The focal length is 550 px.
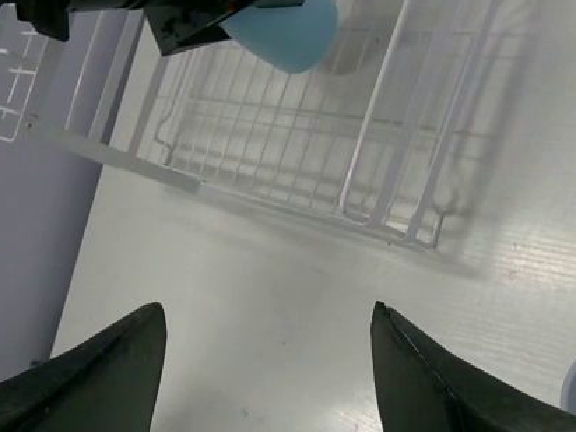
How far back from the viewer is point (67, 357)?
4.03 inches

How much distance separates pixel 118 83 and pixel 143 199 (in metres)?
0.18

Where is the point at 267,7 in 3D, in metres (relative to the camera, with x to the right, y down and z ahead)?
(-0.016, -0.167, 0.452)

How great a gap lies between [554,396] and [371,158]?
0.25 m

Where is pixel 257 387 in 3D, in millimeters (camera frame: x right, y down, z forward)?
(-30, 171, 536)

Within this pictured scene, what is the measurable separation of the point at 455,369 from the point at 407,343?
0.01 metres

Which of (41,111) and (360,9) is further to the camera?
(360,9)

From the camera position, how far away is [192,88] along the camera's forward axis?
28.09 inches

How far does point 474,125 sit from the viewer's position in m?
0.46

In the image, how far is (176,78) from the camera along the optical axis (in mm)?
737

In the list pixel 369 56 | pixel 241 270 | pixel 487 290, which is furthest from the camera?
pixel 241 270

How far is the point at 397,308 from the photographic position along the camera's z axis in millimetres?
461

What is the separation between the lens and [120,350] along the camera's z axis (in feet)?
0.36

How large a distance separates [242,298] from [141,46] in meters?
0.45

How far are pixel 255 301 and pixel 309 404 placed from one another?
0.404 feet

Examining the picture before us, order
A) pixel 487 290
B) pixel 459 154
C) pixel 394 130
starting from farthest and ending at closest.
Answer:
1. pixel 394 130
2. pixel 459 154
3. pixel 487 290

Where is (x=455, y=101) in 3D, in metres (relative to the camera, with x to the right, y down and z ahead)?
(0.141, -0.096, 0.468)

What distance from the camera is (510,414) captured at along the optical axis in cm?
7.4

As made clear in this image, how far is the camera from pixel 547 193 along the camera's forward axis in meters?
0.41

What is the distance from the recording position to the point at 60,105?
792 mm

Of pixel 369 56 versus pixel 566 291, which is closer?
pixel 566 291

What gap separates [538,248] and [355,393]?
192mm

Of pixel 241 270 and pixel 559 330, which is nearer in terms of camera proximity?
pixel 559 330
